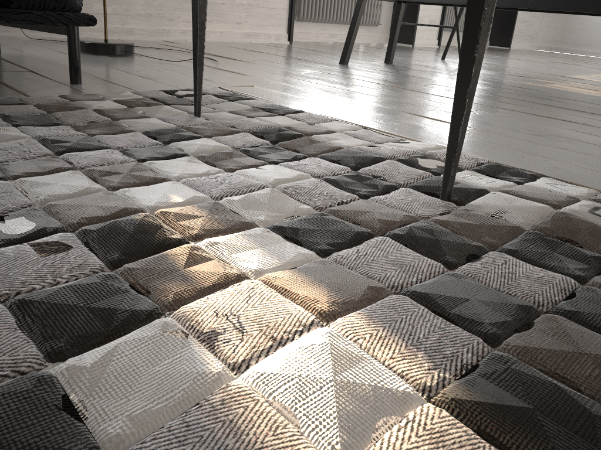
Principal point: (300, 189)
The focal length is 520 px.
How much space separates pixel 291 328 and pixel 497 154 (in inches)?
36.1

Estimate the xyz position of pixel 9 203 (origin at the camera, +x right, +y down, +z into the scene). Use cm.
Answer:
(-38, 2, 67)

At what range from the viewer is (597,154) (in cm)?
131

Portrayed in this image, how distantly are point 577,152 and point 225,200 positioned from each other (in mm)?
1009

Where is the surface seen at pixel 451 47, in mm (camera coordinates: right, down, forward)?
(1803, -1702, 6194)

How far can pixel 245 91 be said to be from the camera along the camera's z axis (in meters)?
1.78

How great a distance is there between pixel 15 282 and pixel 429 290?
1.31 feet

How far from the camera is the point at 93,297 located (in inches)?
18.7

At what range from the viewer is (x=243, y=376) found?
0.39m

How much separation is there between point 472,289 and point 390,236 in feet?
0.46

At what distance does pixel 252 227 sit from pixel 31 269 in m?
0.26

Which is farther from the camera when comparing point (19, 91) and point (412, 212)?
point (19, 91)

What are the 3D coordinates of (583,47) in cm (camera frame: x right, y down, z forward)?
(395, -198, 724)

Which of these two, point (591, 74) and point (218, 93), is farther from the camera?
point (591, 74)

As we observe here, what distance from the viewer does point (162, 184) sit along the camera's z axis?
0.78m

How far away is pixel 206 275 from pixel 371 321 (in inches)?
6.8

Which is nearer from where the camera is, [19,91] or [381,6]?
[19,91]

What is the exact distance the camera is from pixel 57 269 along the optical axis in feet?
1.68

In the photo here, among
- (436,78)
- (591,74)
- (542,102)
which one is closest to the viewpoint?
(542,102)

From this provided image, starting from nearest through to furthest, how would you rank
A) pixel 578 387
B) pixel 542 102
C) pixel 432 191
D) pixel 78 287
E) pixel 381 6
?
pixel 578 387 → pixel 78 287 → pixel 432 191 → pixel 542 102 → pixel 381 6

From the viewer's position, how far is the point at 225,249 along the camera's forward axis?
58 centimetres

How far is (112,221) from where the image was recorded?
2.05 feet

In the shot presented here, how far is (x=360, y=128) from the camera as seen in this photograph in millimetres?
1270
